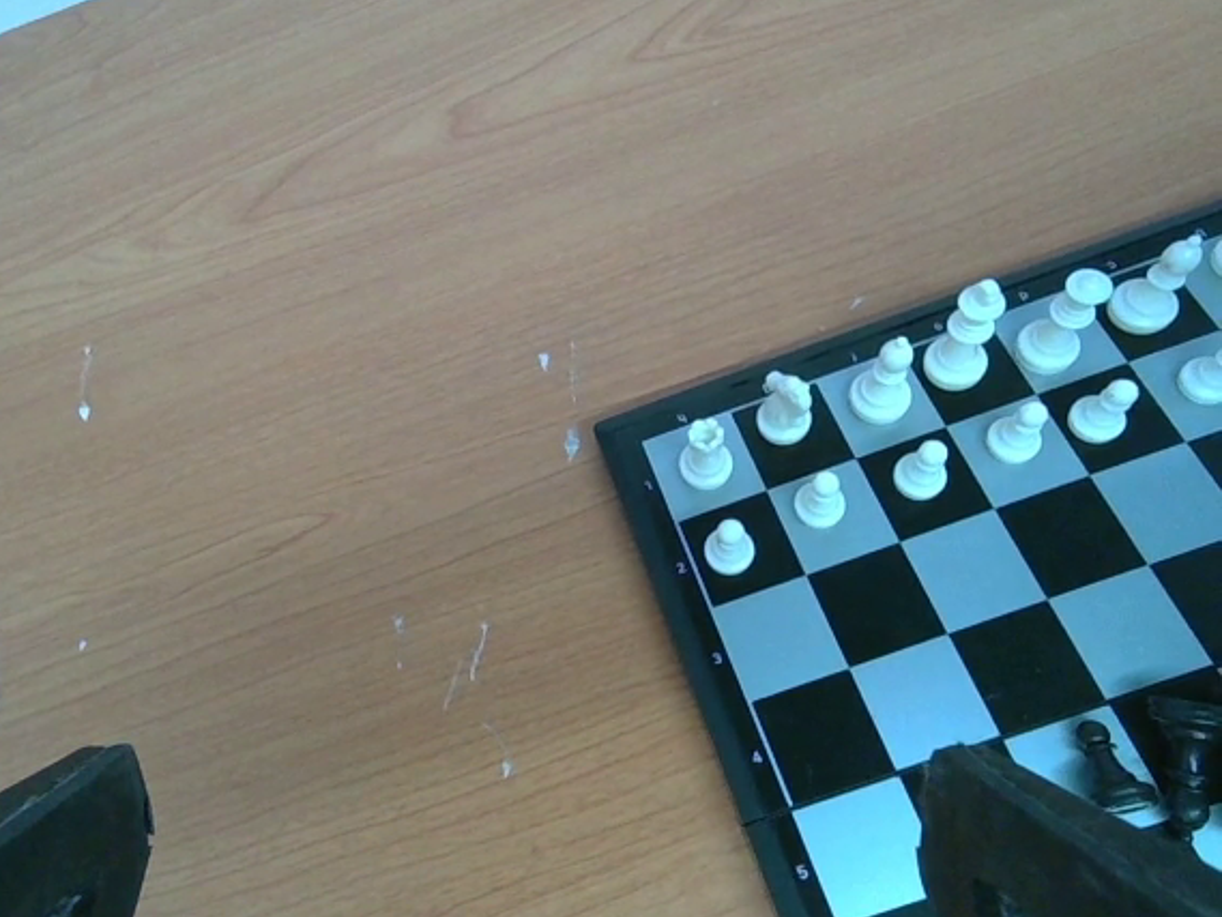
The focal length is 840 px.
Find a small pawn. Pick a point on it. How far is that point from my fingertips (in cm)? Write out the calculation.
Where the fingertips would meet: pixel (533, 798), depth ~ 9.5 cm
Small pawn: pixel (1100, 415), depth ~ 26.0 cm
Ahead = object depth - fingertip depth = 26.0 - 9.5 = 16.5 cm
Right of the fingertips ~ 17.9 cm
Down from the fingertips ~ -6.0 cm
Distance = sqrt(ahead**2 + right**2 + down**2) = sqrt(16.5**2 + 17.9**2 + (-6.0)**2) = 25.1 cm
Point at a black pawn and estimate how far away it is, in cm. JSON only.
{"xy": [1119, 791], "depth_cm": 22.0}
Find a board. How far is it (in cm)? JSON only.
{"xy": [1023, 604], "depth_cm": 25.2}
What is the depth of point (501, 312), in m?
0.348
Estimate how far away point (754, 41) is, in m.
0.380
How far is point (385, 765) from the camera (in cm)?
28.5
